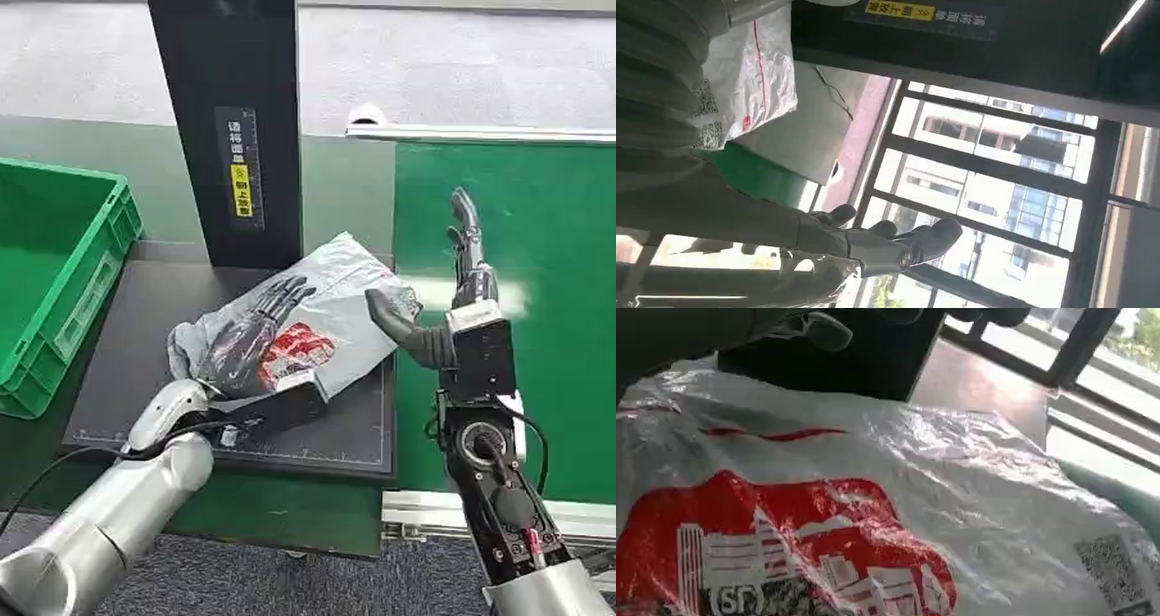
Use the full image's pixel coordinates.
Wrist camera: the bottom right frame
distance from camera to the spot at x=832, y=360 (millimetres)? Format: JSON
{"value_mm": 294}
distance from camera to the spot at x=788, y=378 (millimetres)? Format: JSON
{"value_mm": 306}
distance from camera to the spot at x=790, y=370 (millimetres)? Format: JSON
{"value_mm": 304}
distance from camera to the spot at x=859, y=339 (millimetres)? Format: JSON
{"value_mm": 283}
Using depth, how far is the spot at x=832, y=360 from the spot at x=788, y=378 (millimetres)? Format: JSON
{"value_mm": 34}
